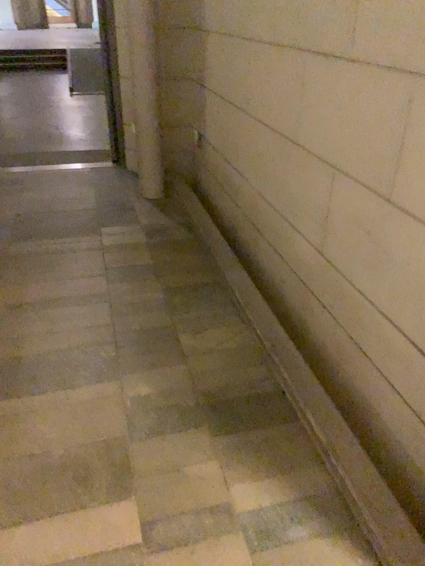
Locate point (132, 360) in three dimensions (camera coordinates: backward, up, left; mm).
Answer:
(-2164, -385, 362)

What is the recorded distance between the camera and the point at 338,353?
82.8 inches

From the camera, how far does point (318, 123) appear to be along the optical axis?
200 centimetres

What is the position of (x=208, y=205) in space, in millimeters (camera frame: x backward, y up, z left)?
(-3992, 605, 30)

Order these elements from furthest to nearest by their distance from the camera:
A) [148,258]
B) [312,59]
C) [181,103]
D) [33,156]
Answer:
[33,156], [181,103], [148,258], [312,59]

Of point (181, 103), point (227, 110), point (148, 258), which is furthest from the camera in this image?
point (181, 103)

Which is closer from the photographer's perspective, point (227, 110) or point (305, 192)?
point (305, 192)

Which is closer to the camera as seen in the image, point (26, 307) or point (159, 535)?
point (159, 535)

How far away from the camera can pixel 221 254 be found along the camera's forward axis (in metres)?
2.98

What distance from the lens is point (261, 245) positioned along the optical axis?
9.54 ft

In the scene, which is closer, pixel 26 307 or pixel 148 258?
pixel 26 307

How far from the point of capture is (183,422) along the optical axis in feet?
6.07

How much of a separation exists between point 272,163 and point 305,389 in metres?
1.25

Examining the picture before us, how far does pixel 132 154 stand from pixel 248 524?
3.60 metres

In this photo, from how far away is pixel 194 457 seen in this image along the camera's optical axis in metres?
1.70

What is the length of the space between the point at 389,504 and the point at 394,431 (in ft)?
1.03

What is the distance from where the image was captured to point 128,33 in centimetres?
393

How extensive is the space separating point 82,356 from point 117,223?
153 cm

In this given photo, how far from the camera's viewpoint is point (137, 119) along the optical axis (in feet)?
13.3

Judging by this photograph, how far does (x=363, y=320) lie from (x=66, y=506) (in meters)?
1.25

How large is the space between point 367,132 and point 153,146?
96.0 inches

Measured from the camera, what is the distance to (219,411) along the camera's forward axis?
190 cm

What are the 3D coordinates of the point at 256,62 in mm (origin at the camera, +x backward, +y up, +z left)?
(-2609, 1193, -250)
